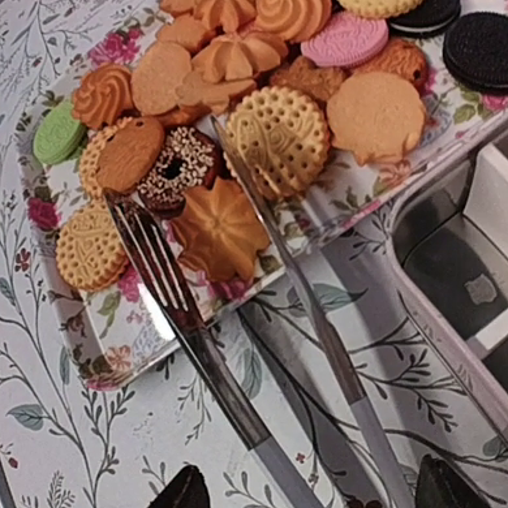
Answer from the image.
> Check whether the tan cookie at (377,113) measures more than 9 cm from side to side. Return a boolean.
False
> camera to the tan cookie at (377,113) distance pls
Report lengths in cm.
17.4 cm.
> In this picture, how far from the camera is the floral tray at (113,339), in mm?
196 mm.
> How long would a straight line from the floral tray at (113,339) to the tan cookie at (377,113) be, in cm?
15.7 cm.
